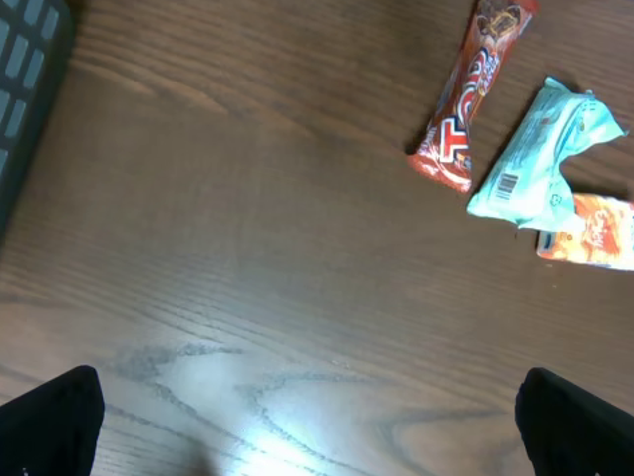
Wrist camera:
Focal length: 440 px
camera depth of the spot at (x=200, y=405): 14.0 inches
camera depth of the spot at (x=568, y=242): 13.4 inches
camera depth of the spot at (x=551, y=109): 12.9 inches
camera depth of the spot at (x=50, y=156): 13.7 inches
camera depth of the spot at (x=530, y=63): 14.4 inches
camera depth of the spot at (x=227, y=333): 14.0 inches
